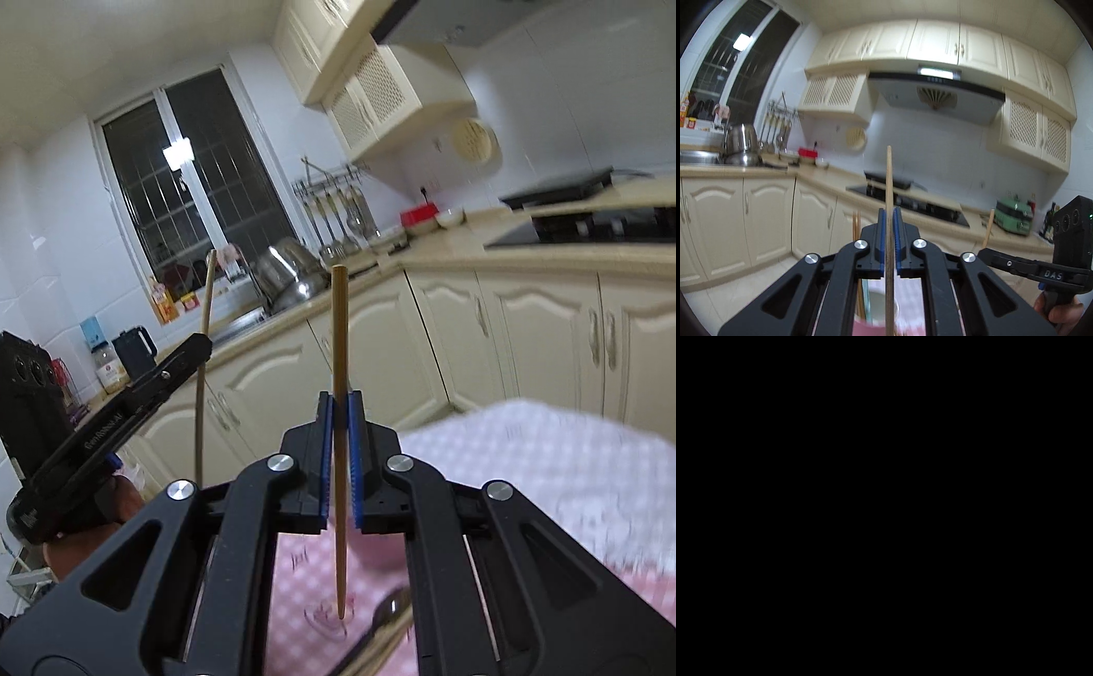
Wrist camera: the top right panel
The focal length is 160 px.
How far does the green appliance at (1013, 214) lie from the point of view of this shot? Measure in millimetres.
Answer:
721 millimetres.
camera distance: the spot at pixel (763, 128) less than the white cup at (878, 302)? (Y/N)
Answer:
N.
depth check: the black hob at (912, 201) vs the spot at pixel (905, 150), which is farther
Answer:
The spot at pixel (905, 150).
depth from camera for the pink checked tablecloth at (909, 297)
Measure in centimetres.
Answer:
30.9 centimetres.
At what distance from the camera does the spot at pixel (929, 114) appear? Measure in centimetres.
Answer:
129.9 centimetres.
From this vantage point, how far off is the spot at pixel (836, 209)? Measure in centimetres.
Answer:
90.3 centimetres.
